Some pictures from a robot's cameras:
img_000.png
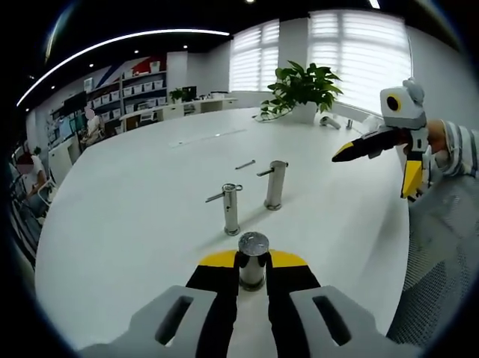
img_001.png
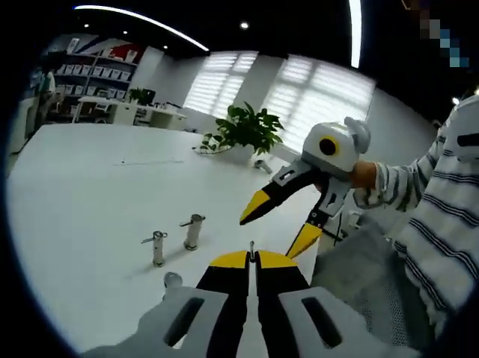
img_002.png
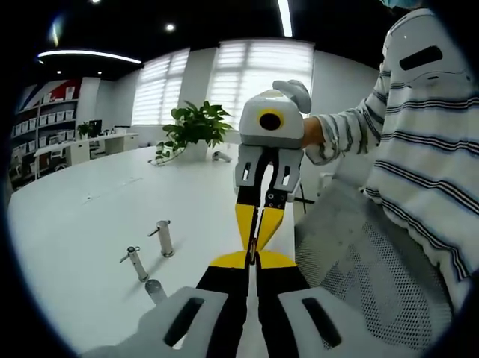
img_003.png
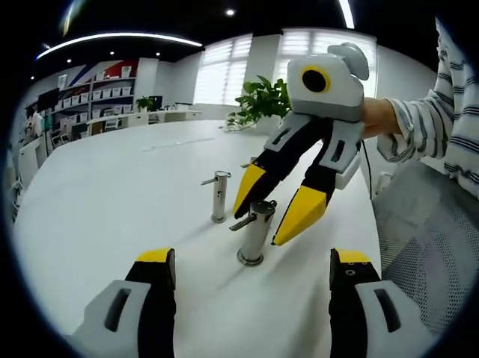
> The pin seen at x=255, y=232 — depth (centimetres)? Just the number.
11.8
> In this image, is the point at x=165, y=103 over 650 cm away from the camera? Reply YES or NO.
NO.
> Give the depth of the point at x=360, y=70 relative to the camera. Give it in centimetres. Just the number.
9.0
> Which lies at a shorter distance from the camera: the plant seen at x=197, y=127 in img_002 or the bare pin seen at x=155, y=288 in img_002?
bare pin
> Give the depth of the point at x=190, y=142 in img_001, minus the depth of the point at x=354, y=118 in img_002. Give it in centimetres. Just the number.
67.6
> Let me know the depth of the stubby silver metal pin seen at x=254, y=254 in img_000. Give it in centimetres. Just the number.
9.0
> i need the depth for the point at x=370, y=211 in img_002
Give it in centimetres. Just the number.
21.9
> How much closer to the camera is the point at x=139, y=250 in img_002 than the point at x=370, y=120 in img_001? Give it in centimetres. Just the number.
152.3
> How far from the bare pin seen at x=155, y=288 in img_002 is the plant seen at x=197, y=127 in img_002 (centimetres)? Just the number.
82.9
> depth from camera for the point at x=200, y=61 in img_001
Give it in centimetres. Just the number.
336.6
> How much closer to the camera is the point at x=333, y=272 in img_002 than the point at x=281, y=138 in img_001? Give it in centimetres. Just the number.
229.7
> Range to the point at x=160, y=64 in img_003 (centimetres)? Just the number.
342.7
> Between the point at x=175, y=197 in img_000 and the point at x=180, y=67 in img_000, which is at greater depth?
point at x=180, y=67 in img_000
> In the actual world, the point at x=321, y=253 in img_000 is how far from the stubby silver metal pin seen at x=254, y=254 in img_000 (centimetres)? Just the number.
10.5
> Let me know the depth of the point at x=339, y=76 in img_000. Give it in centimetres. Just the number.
169.6
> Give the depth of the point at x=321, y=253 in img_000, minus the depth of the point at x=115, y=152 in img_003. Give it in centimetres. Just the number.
-18.8
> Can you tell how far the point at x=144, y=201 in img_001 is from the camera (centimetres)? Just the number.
28.9
